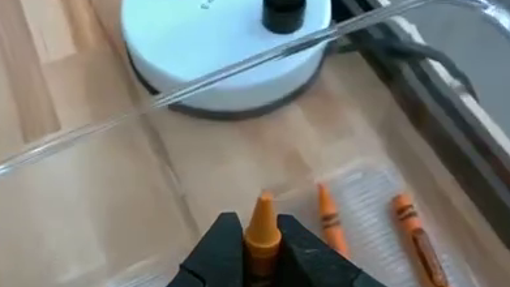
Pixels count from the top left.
The orange crayon seen at (x=415, y=235) lies to the gripper's right.
In the gripper's forward direction, the gap from the tips to the orange crayon seen at (x=415, y=235) measures 0.086 meters.
